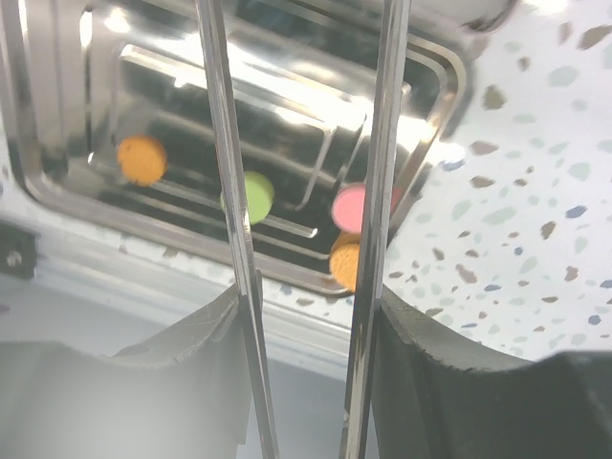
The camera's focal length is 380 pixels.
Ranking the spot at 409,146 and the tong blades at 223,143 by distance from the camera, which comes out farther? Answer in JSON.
{"estimate": "spot at 409,146"}
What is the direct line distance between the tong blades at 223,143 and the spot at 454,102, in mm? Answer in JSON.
{"estimate_mm": 227}
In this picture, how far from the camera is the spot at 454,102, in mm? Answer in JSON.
{"estimate_mm": 272}
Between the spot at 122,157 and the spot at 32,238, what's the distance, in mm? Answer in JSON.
{"estimate_mm": 166}
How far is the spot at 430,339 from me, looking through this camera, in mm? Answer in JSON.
{"estimate_mm": 81}
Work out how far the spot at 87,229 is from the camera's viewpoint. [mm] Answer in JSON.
{"estimate_mm": 385}
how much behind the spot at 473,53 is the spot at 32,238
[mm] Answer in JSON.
{"estimate_mm": 137}
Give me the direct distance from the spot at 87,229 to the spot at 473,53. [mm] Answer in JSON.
{"estimate_mm": 386}
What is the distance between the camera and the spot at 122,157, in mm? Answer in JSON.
{"estimate_mm": 323}
